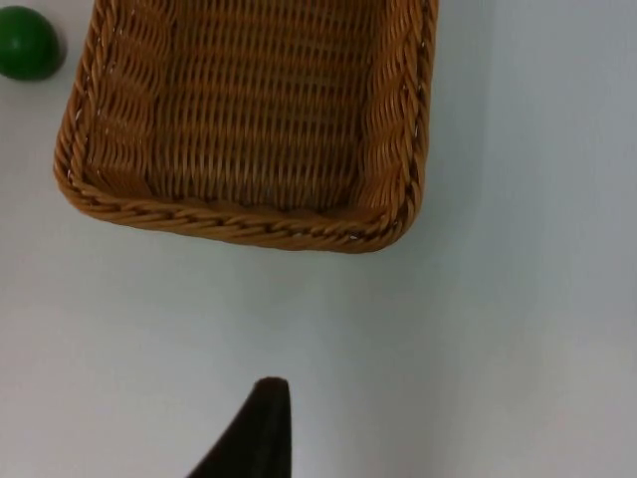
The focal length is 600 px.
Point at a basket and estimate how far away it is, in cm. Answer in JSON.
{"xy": [240, 223], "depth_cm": 32.0}
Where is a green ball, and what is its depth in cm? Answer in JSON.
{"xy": [27, 42], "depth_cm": 37.1}
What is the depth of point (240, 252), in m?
0.380
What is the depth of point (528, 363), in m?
0.364
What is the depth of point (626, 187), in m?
0.387
